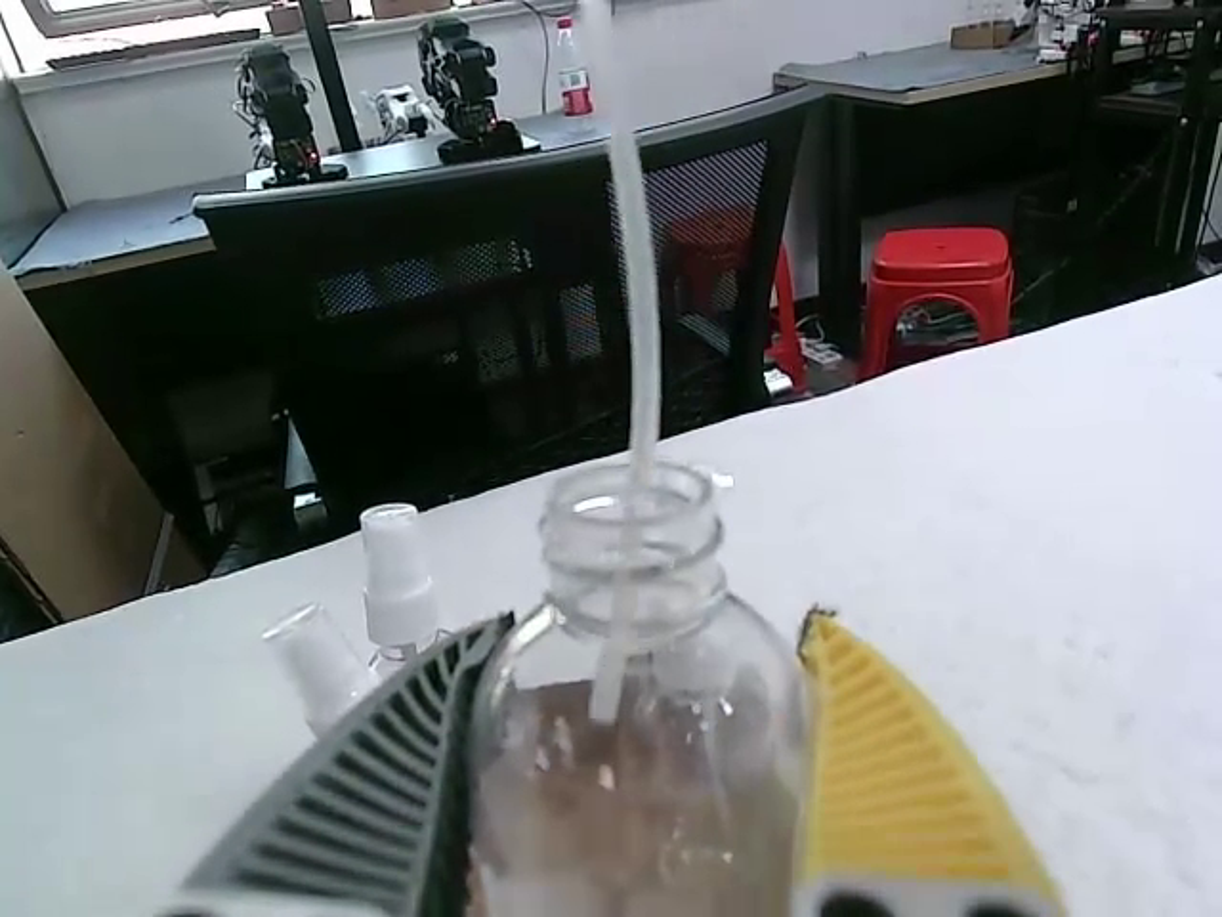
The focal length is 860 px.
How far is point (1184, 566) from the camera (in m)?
0.39
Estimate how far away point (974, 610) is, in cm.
37.4
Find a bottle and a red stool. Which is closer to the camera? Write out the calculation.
Bottle: pixel (659, 810), depth: about 9.4 cm
Red stool: pixel (909, 272), depth: about 160.7 cm
Depths: 9.4 < 160.7
Answer: bottle
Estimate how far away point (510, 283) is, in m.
0.65
